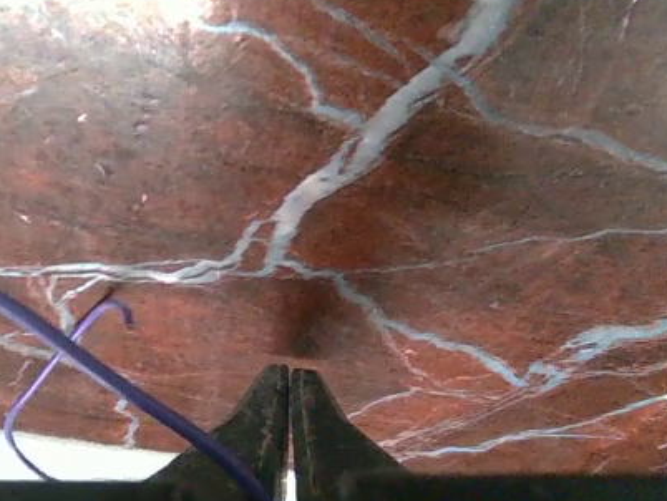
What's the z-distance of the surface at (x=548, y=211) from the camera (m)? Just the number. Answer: 0.118
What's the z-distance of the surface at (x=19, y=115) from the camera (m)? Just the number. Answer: 0.105
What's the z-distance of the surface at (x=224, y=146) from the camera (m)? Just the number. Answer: 0.109
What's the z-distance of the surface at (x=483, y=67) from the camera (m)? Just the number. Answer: 0.098
